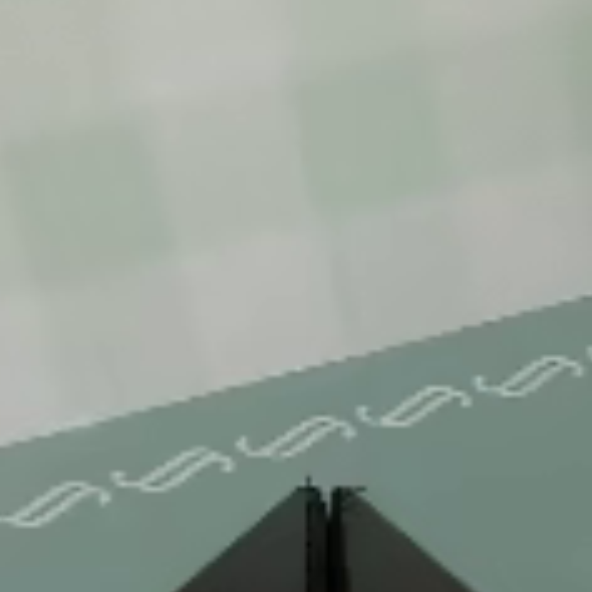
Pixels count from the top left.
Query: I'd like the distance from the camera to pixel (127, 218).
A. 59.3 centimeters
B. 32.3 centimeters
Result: B
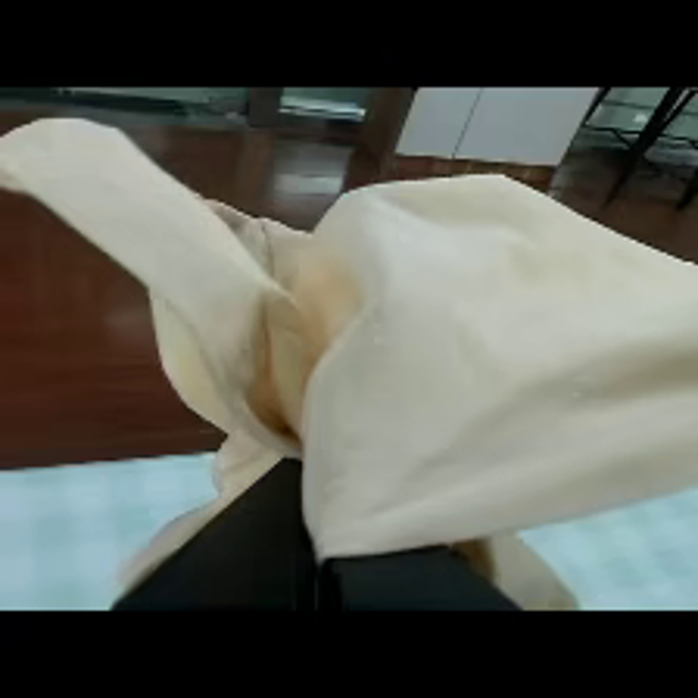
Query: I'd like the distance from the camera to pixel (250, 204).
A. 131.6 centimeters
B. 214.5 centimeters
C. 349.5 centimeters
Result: A
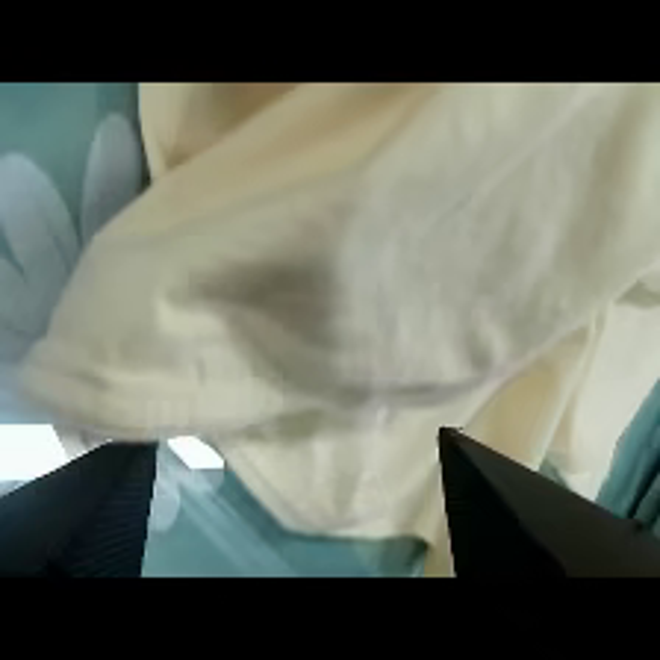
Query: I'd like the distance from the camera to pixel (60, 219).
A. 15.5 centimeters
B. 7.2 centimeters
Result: A
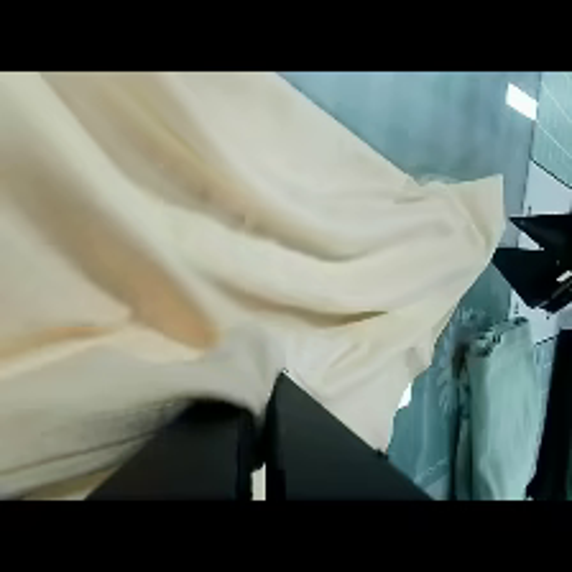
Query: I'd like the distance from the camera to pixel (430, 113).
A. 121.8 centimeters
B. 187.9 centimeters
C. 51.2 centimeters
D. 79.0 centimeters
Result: C
